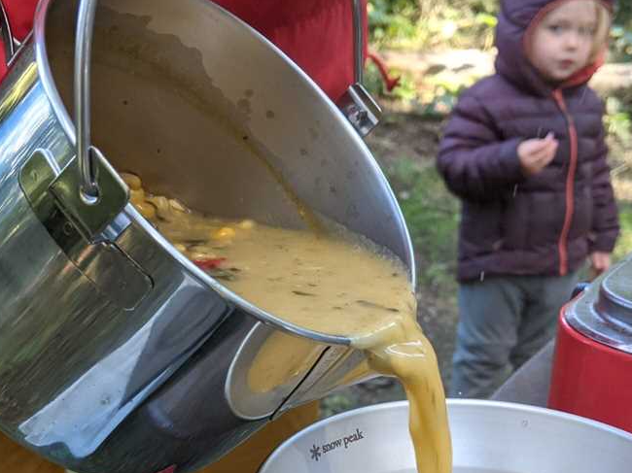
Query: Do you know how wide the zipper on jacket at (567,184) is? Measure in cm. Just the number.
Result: 1.7
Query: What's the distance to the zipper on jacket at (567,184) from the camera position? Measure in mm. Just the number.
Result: 2688
